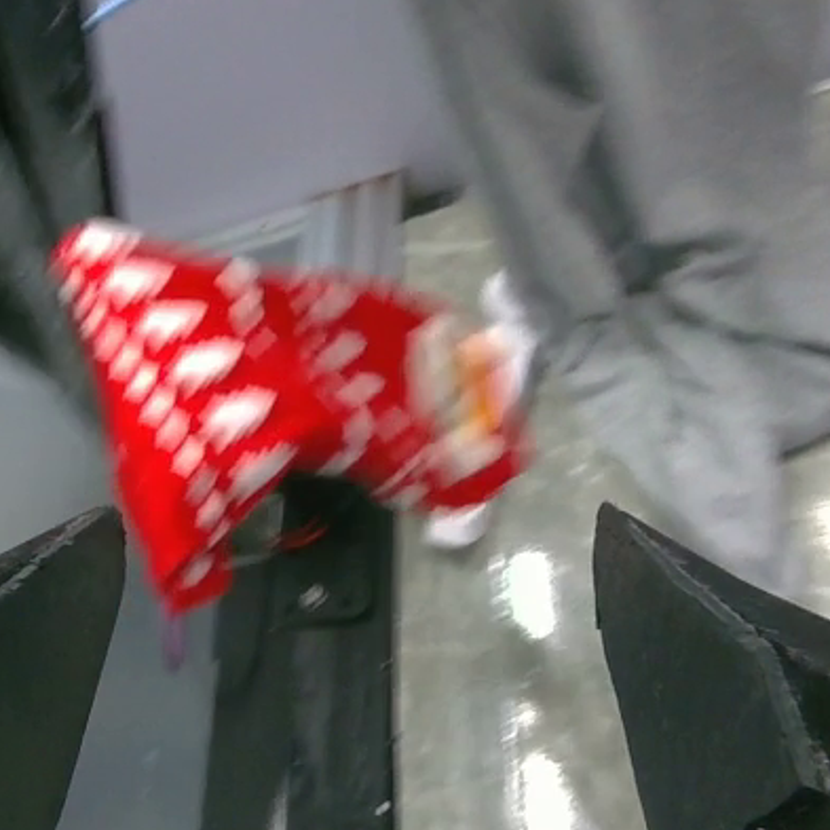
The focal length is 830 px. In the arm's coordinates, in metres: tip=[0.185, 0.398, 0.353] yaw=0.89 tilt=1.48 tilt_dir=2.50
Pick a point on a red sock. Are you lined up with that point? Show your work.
Red sock: pixel (252, 406)
Going straight down, the gripper lands at: (637, 814)
Offset right in the image ~ -0.027 m
Offset up in the image ~ 0.037 m
Image right, in the arm's axes = (cos(yaw), sin(yaw)) = (cos(0.89), sin(0.89)) = (0.629, 0.777)
Image up, in the arm's axes = (-sin(yaw), cos(yaw)) = (-0.777, 0.629)
Move = offset right * image right + offset up * image up = -0.027 * (0.629, 0.777) + 0.037 * (-0.777, 0.629) = (-0.046, 0.002) m
Target = tip + move = (0.185, 0.398) + (-0.046, 0.002) = (0.139, 0.400) m
Length of the move = sqrt((-0.046)**2 + 0.002**2) = 0.046 m
Lined up (within 0.02 m)? 0.046 >= 0.02, so no
